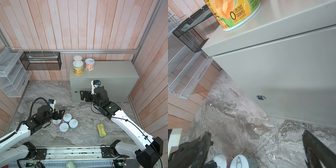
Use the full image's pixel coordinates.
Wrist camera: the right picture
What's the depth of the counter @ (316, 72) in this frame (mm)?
133 mm.
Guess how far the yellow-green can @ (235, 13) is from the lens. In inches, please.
It's about 5.0 in away.
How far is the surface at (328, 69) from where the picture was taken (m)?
It's roughly 0.122 m from the lens.
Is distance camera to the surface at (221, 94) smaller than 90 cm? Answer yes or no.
yes
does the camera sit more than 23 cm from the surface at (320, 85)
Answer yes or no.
no
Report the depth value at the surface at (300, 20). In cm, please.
The camera is 8.6 cm from the surface at (300, 20).
